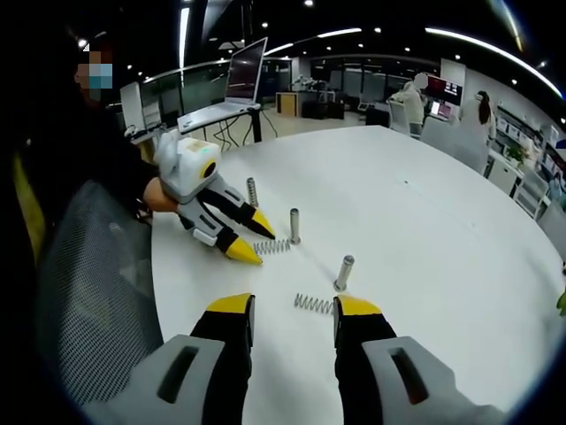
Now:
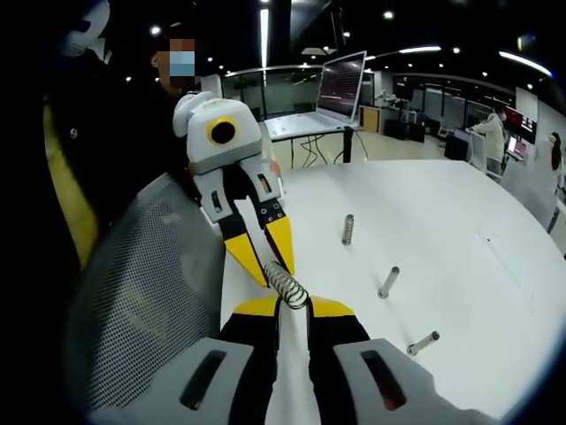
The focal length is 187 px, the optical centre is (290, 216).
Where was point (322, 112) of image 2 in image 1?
[231, 101]
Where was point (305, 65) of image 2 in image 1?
[222, 60]
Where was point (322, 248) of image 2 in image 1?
hidden
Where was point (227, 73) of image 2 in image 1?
[146, 79]
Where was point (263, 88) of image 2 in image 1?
[181, 90]
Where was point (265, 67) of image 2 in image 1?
[183, 68]
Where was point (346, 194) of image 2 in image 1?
[253, 168]
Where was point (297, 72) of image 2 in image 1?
[214, 68]
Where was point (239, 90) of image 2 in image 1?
[157, 96]
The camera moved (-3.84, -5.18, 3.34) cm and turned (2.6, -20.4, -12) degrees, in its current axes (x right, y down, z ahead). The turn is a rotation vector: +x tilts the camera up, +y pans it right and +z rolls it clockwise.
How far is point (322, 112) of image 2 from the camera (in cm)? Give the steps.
Match in image 1: (231, 101)
Lens distortion: too large to triangulate
Depth by eye ≈ 67.4 cm
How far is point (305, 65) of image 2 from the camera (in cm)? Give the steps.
Match in image 1: (222, 60)
Lens distortion: too large to triangulate
Depth by eye ≈ 439.8 cm
